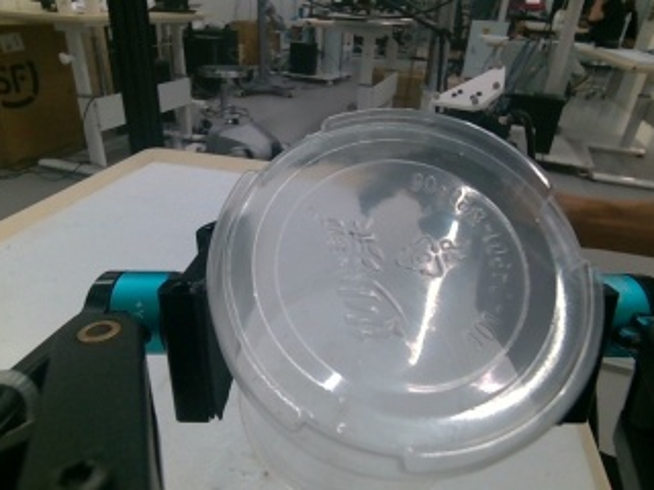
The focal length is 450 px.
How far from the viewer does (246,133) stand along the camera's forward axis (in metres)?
2.12

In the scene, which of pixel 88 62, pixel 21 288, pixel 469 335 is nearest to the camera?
pixel 469 335

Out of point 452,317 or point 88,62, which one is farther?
point 88,62

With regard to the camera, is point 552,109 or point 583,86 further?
point 583,86

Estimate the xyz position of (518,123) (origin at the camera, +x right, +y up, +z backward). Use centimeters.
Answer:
(16.0, 10.2, -37.0)

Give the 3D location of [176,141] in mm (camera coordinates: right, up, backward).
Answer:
(-862, 593, -2544)

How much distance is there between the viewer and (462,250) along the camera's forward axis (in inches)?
3.36

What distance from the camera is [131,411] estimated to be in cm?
5.6

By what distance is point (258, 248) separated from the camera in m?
0.09

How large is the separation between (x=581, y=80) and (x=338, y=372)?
5308mm

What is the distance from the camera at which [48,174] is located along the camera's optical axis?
224.5cm

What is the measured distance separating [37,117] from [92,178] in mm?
2001

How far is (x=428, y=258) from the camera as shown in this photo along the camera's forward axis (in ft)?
0.28

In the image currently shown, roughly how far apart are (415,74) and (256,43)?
6.220ft

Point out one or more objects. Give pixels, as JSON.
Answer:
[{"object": "clear round plastic lid", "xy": [405, 301]}, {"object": "clear plastic cup", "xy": [303, 454]}]

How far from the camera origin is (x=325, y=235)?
8.7 cm

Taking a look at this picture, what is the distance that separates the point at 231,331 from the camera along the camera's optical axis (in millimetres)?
77

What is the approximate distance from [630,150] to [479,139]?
3995mm
